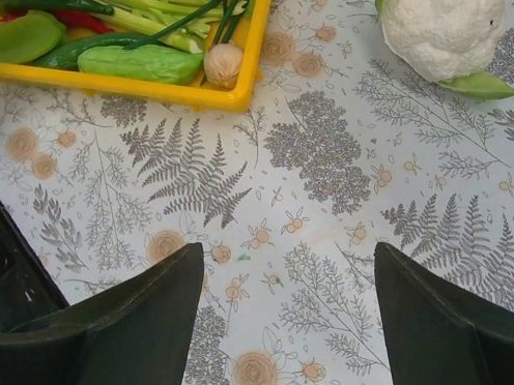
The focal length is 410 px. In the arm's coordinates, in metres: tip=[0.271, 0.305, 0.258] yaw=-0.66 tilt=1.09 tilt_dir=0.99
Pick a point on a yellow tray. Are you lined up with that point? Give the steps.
Yellow tray: pixel (200, 97)
Going straight down, the gripper lands at: (326, 273)
Offset right in the picture ≈ -0.107 m
Offset up in the picture ≈ 0.154 m
Picture right, in the arm's axes = (cos(yaw), sin(yaw)) = (cos(-0.66), sin(-0.66)) = (0.790, -0.613)
Picture up, in the arm's axes = (-sin(yaw), cos(yaw)) = (0.613, 0.790)
Move = offset right · picture right + offset up · picture up = -0.107 · (0.790, -0.613) + 0.154 · (0.613, 0.790) = (0.010, 0.187) m
Goal = tip + move = (0.271, 0.305) + (0.010, 0.187) = (0.281, 0.492) m
Distance to move = √(0.010² + 0.187²) = 0.187 m
Lined up (within 0.02 m)? 0.187 ≥ 0.02, so no
